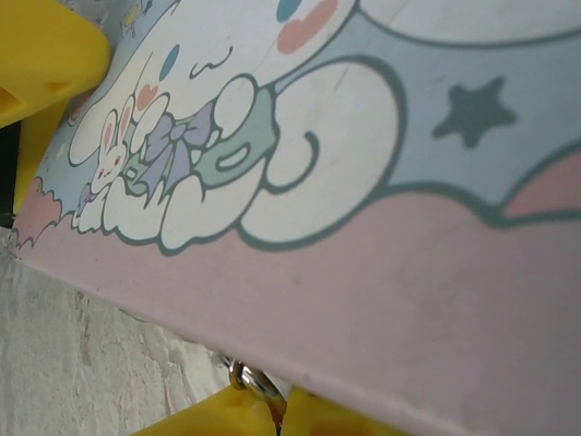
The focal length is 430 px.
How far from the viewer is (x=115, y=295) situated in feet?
0.20

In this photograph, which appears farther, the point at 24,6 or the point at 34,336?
the point at 34,336

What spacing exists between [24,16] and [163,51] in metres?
0.04

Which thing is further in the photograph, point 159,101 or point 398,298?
point 159,101

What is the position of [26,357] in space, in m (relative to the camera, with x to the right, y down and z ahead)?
(-0.184, 0.098, 0.284)

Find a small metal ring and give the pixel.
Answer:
[251,380]

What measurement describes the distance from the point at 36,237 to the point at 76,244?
31 mm

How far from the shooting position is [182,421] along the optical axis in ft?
0.23

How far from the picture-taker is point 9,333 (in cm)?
33.1

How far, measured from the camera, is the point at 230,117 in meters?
0.06

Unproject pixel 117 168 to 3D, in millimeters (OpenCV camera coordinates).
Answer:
(-33, -9, 80)

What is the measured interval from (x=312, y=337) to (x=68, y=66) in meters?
0.10

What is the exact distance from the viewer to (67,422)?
0.686 ft

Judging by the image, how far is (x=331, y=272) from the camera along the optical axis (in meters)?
0.04

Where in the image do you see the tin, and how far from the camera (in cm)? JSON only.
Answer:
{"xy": [391, 302], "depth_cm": 3.2}

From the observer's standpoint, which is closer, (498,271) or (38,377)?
(498,271)

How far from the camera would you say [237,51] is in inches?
2.48

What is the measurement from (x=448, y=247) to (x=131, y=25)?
112 millimetres

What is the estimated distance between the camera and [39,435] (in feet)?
0.74
